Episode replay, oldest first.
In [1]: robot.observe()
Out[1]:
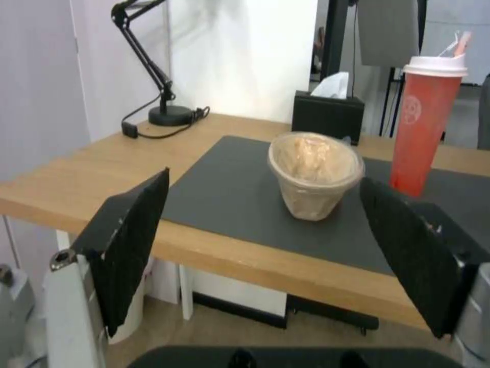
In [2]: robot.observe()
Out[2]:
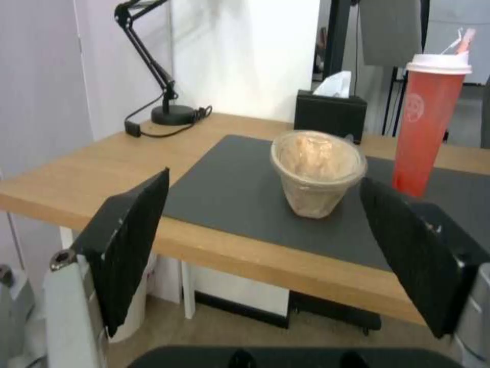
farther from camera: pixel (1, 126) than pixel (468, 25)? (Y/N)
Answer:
N
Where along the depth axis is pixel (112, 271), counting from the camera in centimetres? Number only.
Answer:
7.9
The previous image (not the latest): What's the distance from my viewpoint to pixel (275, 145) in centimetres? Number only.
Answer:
43.2
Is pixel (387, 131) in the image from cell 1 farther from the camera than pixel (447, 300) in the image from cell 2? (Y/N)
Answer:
Y
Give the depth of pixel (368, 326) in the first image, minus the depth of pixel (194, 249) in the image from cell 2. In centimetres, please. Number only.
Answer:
89.4
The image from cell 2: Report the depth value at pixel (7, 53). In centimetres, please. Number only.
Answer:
73.1
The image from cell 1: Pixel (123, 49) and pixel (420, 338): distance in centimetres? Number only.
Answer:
166.7
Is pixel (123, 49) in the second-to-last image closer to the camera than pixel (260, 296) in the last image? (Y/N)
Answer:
Y
